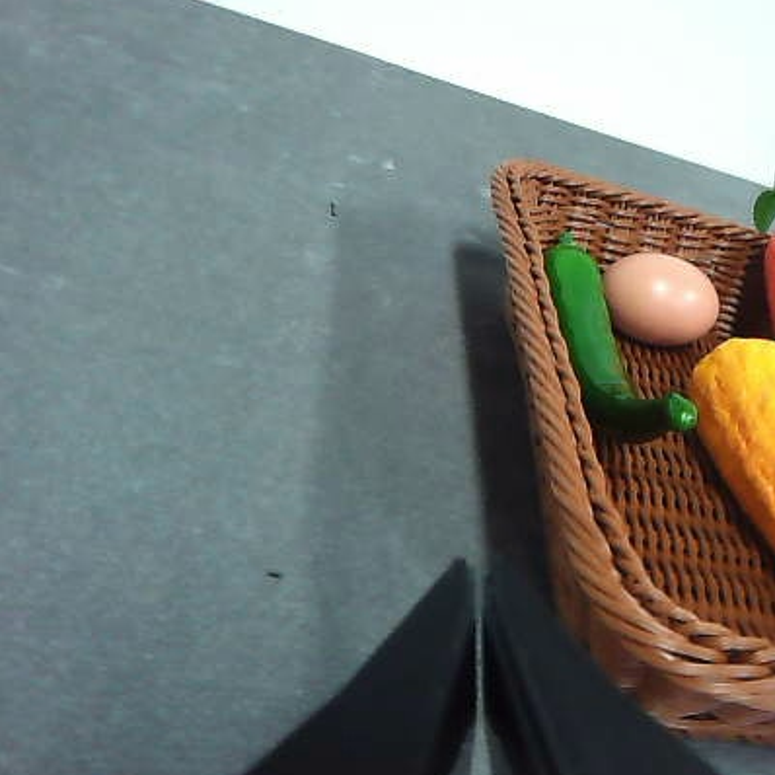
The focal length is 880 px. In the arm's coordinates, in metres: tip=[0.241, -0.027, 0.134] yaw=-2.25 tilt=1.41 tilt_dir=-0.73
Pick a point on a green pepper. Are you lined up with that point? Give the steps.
Green pepper: pixel (592, 339)
Going straight down, the gripper lands: below the picture
Gap right in the picture ≈ 0.070 m
Gap up in the picture ≈ 0.234 m
Picture right, in the arm's axes = (cos(yaw), sin(yaw)) = (cos(-2.25), sin(-2.25)) = (-0.628, -0.778)
Picture up, in the arm's axes = (-sin(yaw), cos(yaw)) = (0.778, -0.628)
Move = gap right * picture right + gap up * picture up = 0.070 * (-0.628, -0.778) + 0.234 * (0.778, -0.628) = (0.138, -0.201) m
Goal = tip + move = (0.241, -0.027) + (0.138, -0.201) = (0.379, -0.228) m
Length of the move = sqrt(0.138^2 + (-0.201)^2) = 0.244 m
Lined up (within 0.02 m)? 0.244 >= 0.02, so no
